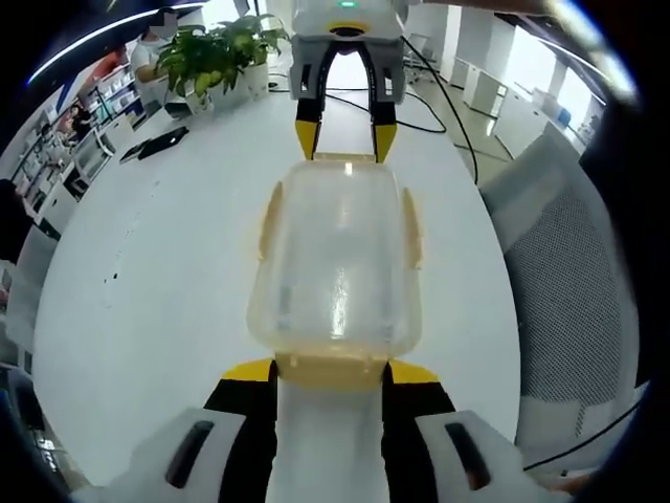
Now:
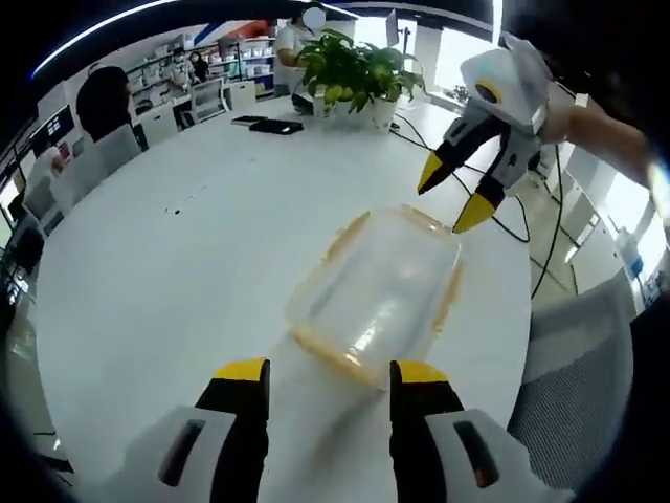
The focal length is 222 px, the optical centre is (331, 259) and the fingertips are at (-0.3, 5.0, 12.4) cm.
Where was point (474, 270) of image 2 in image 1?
[417, 185]
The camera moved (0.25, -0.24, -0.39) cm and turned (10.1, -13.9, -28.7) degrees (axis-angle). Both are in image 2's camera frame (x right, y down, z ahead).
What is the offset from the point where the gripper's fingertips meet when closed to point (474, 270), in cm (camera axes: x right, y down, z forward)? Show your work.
In image 1: (417, 185)
Lens distortion: too large to triangulate
Depth ~ 27.7 cm
Right of the camera ~ 21.1 cm
Down from the camera ~ 1.7 cm
Offset = (right, down, depth) - fingertips = (21.1, 1.7, 27.7) - (-0.3, 5.0, 12.4) = (21.4, -3.3, 15.3) cm
Between the fingers? no
